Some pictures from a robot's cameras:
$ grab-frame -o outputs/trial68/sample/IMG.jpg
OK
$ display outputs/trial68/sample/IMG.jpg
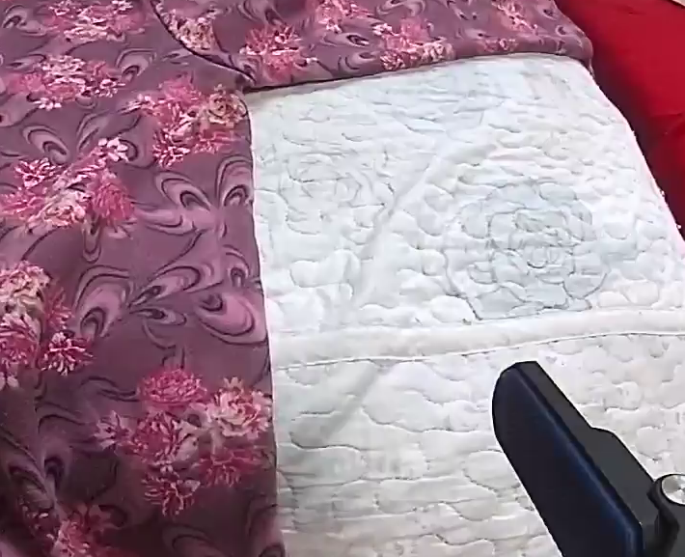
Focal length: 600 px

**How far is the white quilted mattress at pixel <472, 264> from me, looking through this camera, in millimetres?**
It's about 284 millimetres away.

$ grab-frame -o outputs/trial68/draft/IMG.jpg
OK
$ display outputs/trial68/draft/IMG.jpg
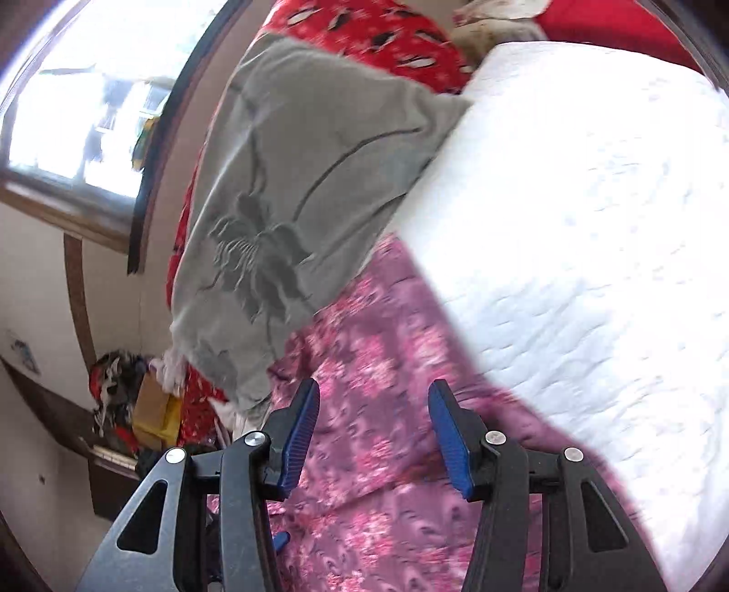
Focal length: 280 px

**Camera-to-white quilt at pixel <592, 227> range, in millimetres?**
Somewhere near 116 millimetres.

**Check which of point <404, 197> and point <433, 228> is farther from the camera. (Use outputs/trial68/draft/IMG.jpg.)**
I think point <404, 197>.

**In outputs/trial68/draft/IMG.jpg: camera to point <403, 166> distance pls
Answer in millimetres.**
Around 269 millimetres.

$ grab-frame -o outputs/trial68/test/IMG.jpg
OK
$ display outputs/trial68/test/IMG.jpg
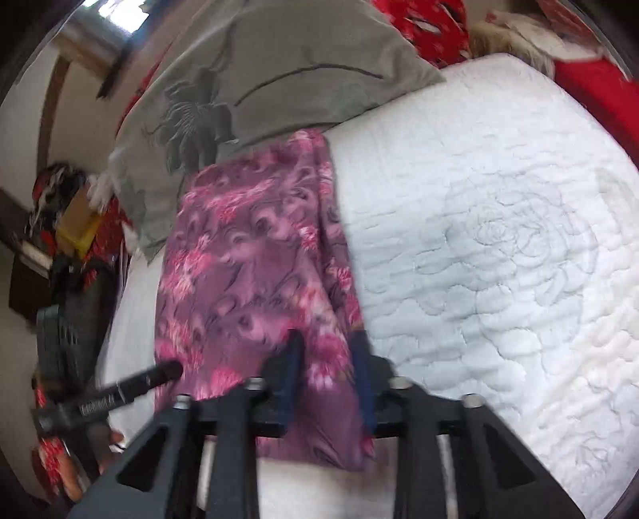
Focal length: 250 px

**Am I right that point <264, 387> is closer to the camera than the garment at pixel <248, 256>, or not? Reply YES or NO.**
YES.

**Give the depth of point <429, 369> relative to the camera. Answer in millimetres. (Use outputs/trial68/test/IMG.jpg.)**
107 millimetres, roughly.

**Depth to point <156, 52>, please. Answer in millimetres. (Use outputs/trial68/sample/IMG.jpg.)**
Roughly 326 millimetres.

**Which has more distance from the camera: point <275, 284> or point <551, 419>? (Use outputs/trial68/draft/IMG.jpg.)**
It's point <275, 284>.

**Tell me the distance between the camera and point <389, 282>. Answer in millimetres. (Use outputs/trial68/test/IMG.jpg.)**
Estimated at 138 millimetres.

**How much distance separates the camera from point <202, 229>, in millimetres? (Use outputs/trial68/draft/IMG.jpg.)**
It's 325 millimetres away.

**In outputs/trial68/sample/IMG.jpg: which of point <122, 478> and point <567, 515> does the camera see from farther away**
Probably point <122, 478>.

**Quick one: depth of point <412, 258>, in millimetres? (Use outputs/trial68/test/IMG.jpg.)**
It's about 136 millimetres away.

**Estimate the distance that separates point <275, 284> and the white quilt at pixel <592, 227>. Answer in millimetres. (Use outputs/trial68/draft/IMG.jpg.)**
About 339 millimetres, straight-line.

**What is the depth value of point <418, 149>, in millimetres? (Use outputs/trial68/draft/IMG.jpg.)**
Around 259 millimetres.

